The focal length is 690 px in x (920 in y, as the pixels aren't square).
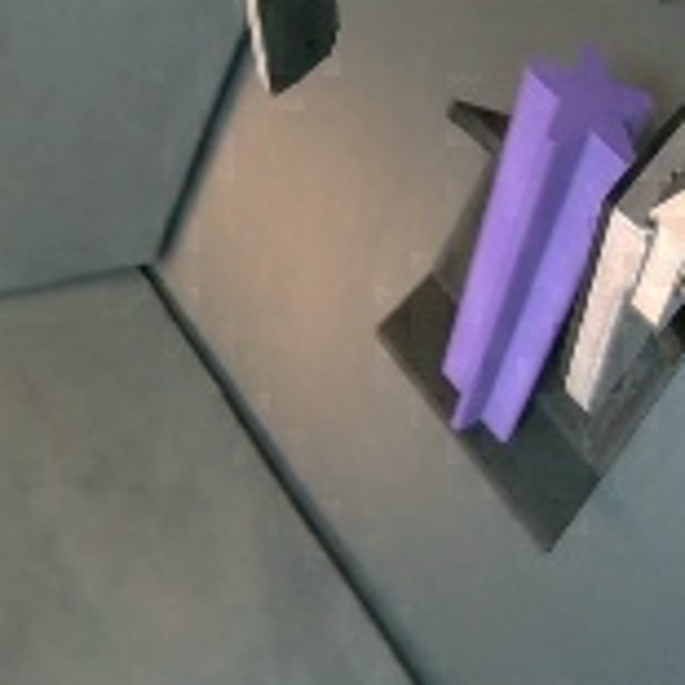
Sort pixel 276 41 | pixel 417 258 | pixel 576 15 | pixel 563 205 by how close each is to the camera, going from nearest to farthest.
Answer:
pixel 276 41, pixel 563 205, pixel 576 15, pixel 417 258

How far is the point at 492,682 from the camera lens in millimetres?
385

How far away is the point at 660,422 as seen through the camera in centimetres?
31.9

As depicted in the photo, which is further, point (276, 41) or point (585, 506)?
point (585, 506)

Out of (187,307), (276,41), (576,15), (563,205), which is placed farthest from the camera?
(187,307)

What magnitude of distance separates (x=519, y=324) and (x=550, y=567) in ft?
0.414

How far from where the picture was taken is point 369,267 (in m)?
0.403

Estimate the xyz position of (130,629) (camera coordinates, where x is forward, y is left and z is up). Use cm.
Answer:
(42.4, 12.6, -12.9)

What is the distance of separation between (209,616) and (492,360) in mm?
224

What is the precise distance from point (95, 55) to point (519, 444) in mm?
308

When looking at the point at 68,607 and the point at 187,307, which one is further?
the point at 187,307

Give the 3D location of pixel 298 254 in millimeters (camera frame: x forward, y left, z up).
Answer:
(431, 27, 41)

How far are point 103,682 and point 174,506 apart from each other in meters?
0.085

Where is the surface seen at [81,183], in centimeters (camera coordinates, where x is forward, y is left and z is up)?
(46.9, 17.2, 7.9)

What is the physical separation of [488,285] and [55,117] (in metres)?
0.305

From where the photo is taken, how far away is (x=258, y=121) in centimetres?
43.8

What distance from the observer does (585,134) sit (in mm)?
213

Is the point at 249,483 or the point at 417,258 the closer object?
the point at 417,258

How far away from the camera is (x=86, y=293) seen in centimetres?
50.1

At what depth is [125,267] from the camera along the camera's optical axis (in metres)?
0.505

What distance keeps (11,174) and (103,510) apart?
176 millimetres

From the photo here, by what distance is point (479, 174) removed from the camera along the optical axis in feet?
1.174

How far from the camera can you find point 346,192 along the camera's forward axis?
40.6 cm
